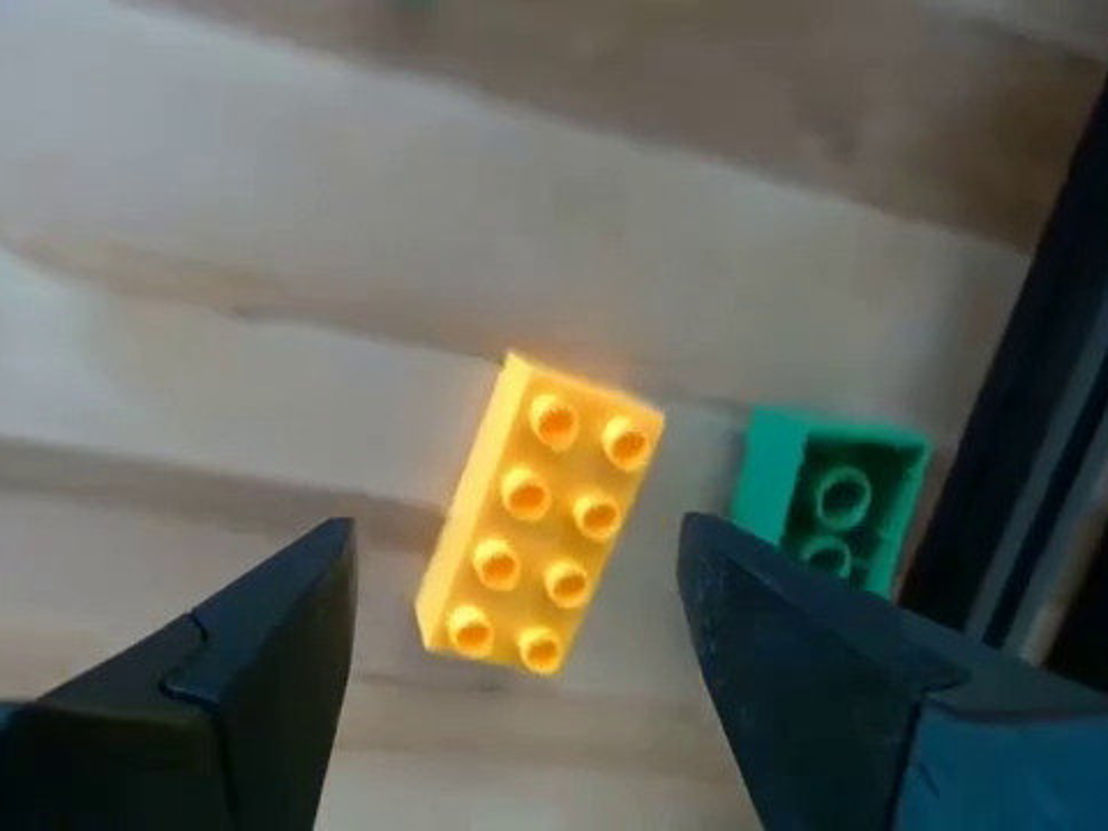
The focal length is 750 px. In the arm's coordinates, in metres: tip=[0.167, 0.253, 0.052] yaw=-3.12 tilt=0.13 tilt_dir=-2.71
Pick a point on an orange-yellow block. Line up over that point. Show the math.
Orange-yellow block: at (538, 513)
Spot straight below the gripper: (480, 435)
Gap right in the image ≈ 0.011 m
Gap up in the image ≈ -0.013 m
Image right, in the arm's axes = (cos(yaw), sin(yaw)) = (cos(-3.12), sin(-3.12)) = (-1.000, -0.022)
Image up, in the arm's axes = (-sin(yaw), cos(yaw)) = (0.022, -1.000)
Move = gap right * image right + gap up * image up = 0.011 * (-1.000, -0.022) + (-0.013) * (0.022, -1.000) = (-0.011, 0.013) m
Target = tip + move = (0.167, 0.253) + (-0.011, 0.013) = (0.156, 0.266) m
Length of the move = sqrt((-0.011)^2 + 0.013^2) = 0.017 m
Lined up already (within 0.02 m)? 0.017 < 0.02, so yes
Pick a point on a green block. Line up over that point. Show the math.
Green block: at (827, 495)
Spot straight below the gripper: (480, 435)
Gap right in the image ≈ 0.078 m
Gap up in the image ≈ -0.015 m
Image right, in the arm's axes = (cos(yaw), sin(yaw)) = (cos(-3.12), sin(-3.12)) = (-1.000, -0.022)
Image up, in the arm's axes = (-sin(yaw), cos(yaw)) = (0.022, -1.000)
Move = gap right * image right + gap up * image up = 0.078 * (-1.000, -0.022) + (-0.015) * (0.022, -1.000) = (-0.078, 0.013) m
Target = tip + move = (0.167, 0.253) + (-0.078, 0.013) = (0.089, 0.266) m
Length of the move = sqrt((-0.078)^2 + 0.013^2) = 0.079 m
Lined up already (within 0.02 m)? 0.079 >= 0.02, so no
